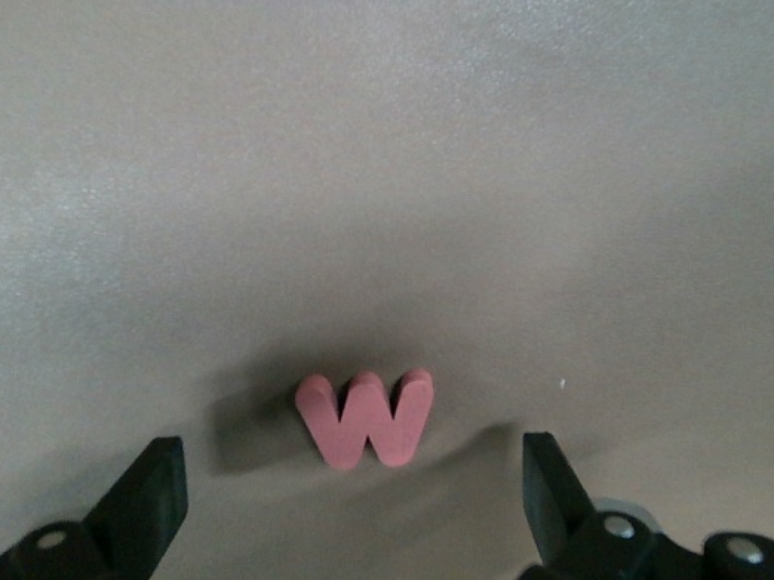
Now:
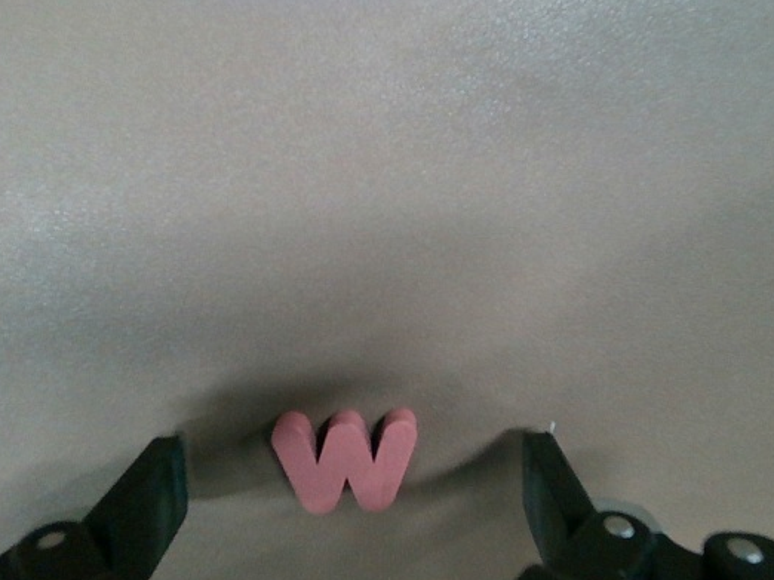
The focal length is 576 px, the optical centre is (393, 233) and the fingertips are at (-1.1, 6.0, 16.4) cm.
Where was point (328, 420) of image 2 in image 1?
[349, 382]
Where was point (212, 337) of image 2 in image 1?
[236, 305]
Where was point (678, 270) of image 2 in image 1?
[681, 230]
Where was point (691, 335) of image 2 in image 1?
[693, 295]
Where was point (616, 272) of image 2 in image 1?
[620, 233]
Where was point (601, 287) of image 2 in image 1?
[606, 248]
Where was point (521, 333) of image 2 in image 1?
[530, 296]
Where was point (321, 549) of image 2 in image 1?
[341, 512]
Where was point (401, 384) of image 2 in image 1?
[417, 346]
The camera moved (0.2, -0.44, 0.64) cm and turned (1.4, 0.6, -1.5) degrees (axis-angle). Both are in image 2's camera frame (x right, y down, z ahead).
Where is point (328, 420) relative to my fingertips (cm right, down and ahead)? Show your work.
Same point in image 1: (349, 382)
Lens distortion: small
With the camera's turn undone = (349, 382) rotated by (-1.4, -0.6, 1.5) degrees = (339, 396)
Disparity in y = 396 - 420 = -24 px
Pixels from centre = 396 - 233 = 163 px
Depth = (focal length * move down - pixels from centre * move ahead) / disparity = (576 * (-0.44) - 163 * 0.64) / (-24) = (-253.44 - 104.32) / (-24) = -357.76 / (-24) = 14.9 cm
Right of the camera = (x - centre x) * depth / focal length = (328 - 393) * 14.9 / 576 = -1.7 cm
Down from the camera = (y - centre y) * depth / focal length = (420 - 233) * 14.9 / 576 = 4.8 cm
From the fingertips = (right, down, depth) - fingertips = (-1.7, 4.8, 14.9) - (-1.1, 6.0, 16.4) = (-0.6, -1.2, -1.5) cm
Between the fingers? maybe
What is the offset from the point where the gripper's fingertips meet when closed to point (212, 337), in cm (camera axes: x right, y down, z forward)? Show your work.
Same point in image 1: (236, 305)
Lens distortion: small
With the camera's turn undone = (236, 305) rotated by (-1.4, -0.6, 1.5) degrees = (227, 315)
Disparity in y = 315 - 337 = -22 px
Pixels from centre = 315 - 233 = 82 px
Depth = (focal length * move down - pixels from centre * move ahead) / disparity = (576 * (-0.44) - 82 * 0.64) / (-22) = (-253.44 - 52.48) / (-22) = -305.92 / (-22) = 13.9 cm
Right of the camera = (x - centre x) * depth / focal length = (212 - 393) * 13.9 / 576 = -4.4 cm
Down from the camera = (y - centre y) * depth / focal length = (337 - 233) * 13.9 / 576 = 2.5 cm
From the fingertips = (right, down, depth) - fingertips = (-4.4, 2.5, 13.9) - (-1.1, 6.0, 16.4) = (-3.3, -3.5, -2.5) cm
Between the fingers? no
